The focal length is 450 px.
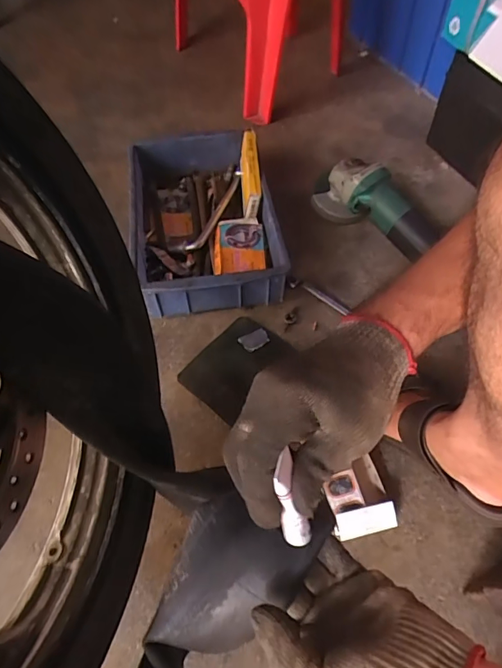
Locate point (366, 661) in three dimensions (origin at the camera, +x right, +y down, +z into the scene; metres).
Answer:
(0.065, 0.186, 0.250)

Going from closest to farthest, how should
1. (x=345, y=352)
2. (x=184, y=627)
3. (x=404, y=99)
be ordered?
(x=345, y=352) < (x=184, y=627) < (x=404, y=99)

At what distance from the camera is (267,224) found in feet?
2.682

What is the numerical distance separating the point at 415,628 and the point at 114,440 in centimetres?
25.8

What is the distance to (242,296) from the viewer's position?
2.326 feet

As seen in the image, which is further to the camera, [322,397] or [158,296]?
[158,296]

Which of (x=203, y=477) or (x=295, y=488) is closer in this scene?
(x=295, y=488)

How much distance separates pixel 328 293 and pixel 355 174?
21.6 cm

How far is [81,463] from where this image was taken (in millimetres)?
437

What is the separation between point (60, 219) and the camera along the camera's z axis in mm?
404

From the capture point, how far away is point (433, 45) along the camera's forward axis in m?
1.069

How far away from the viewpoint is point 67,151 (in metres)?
0.401

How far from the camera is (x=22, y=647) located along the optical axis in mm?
340

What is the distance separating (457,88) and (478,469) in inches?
30.34

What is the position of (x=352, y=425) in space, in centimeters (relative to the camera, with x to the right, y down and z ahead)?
(6.1, 5.5, 26.9)

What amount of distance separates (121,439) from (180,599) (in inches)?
5.33

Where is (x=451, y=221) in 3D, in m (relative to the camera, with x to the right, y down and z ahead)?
(0.382, -0.215, 0.871)

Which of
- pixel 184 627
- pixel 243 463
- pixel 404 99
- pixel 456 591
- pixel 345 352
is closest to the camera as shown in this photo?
pixel 243 463

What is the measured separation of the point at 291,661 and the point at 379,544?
30.1 cm

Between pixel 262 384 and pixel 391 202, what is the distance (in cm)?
59.4

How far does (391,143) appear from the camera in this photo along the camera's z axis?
3.409 ft

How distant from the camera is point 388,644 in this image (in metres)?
0.259
